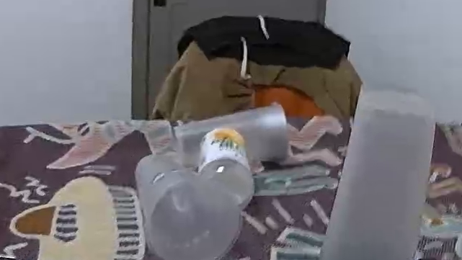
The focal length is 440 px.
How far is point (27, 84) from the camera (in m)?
1.792
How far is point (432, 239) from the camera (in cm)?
44.4
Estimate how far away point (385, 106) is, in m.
0.263
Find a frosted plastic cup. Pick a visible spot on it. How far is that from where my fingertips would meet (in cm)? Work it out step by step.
Where the fingertips would meet: at (213, 246), depth ≈ 13.1 cm
Frosted plastic cup: at (192, 220), depth ≈ 38.1 cm
Forward = object depth - fingertip depth = 38.1 - 13.1 = 25.0 cm
Right of the fingertips ≈ -1.8 cm
Down from the fingertips ≈ 4.4 cm
Straight-line distance = √(forward² + right² + down²) = √(25.0² + (-1.8)² + 4.4²) = 25.4 cm
